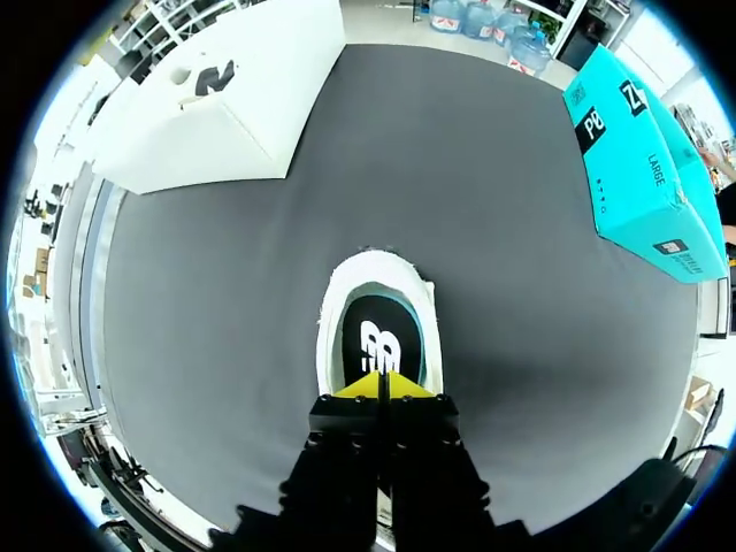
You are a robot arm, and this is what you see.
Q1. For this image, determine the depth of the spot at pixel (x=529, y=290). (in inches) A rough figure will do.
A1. 9 inches.

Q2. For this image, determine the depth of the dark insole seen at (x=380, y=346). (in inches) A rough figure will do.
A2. 6 inches.

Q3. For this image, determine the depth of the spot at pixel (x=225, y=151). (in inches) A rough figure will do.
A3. 7 inches.

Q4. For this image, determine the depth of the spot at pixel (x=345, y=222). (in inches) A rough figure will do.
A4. 9 inches.

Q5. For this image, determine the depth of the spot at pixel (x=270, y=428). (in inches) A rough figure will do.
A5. 9 inches.

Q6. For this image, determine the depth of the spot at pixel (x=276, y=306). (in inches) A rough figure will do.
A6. 9 inches.

